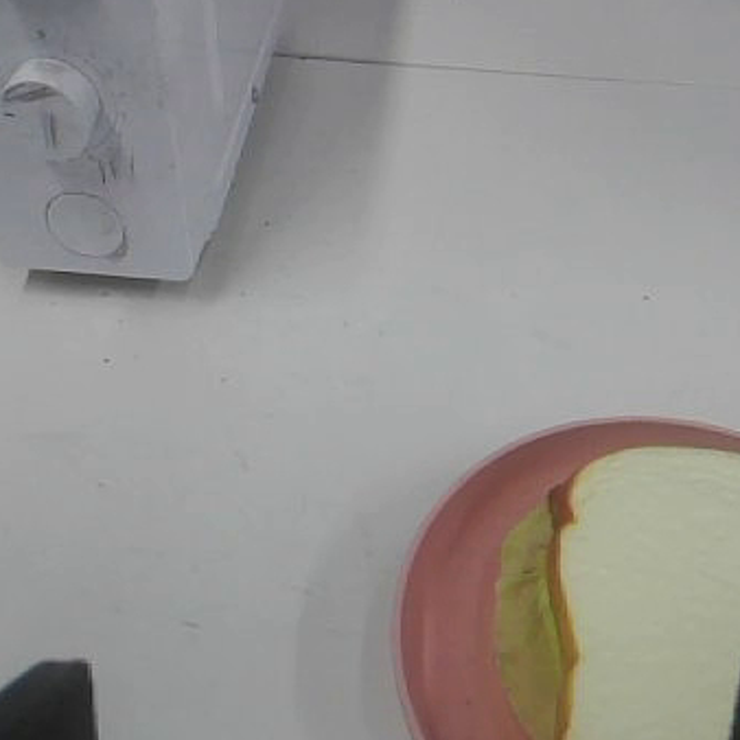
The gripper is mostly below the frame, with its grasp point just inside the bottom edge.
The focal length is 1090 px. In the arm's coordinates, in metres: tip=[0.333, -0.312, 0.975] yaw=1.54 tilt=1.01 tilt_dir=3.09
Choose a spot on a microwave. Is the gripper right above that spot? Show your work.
Microwave: at (66, 106)
Where the gripper would land: below the image
Gap right in the image ~ -0.124 m
Gap up in the image ~ 0.327 m
Image right, in the arm's axes = (cos(yaw), sin(yaw)) = (cos(1.54), sin(1.54)) = (0.031, 1.000)
Image up, in the arm's axes = (-sin(yaw), cos(yaw)) = (-1.000, 0.031)
Move = gap right * image right + gap up * image up = -0.124 * (0.031, 1.000) + 0.327 * (-1.000, 0.031) = (-0.331, -0.114) m
Goal = tip + move = (0.333, -0.312) + (-0.331, -0.114) = (0.002, -0.426) m
Distance to move = sqrt((-0.331)**2 + (-0.114)**2) = 0.350 m
Lined up (within 0.02 m)? 0.350 >= 0.02, so no
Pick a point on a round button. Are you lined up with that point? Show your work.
Round button: at (90, 230)
Where the gripper would land: below the image
Gap right in the image ~ -0.129 m
Gap up in the image ~ 0.338 m
Image right, in the arm's axes = (cos(yaw), sin(yaw)) = (cos(1.54), sin(1.54)) = (0.031, 1.000)
Image up, in the arm's axes = (-sin(yaw), cos(yaw)) = (-1.000, 0.031)
Move = gap right * image right + gap up * image up = -0.129 * (0.031, 1.000) + 0.338 * (-1.000, 0.031) = (-0.342, -0.119) m
Goal = tip + move = (0.333, -0.312) + (-0.342, -0.119) = (-0.009, -0.431) m
Distance to move = sqrt((-0.342)**2 + (-0.119)**2) = 0.362 m
Lined up (within 0.02 m)? 0.362 >= 0.02, so no
